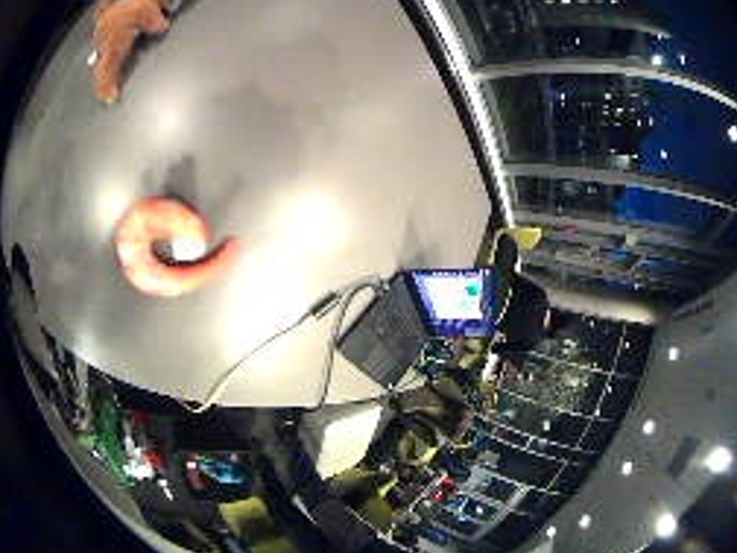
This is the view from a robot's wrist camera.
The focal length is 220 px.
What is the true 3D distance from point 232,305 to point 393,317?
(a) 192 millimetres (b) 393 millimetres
b

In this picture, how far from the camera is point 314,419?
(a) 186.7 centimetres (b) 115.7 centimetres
b

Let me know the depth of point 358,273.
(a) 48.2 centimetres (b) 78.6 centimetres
a

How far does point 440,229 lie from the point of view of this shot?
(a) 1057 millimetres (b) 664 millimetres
b

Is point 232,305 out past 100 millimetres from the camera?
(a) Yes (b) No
a

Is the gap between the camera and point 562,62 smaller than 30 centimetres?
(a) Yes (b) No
b

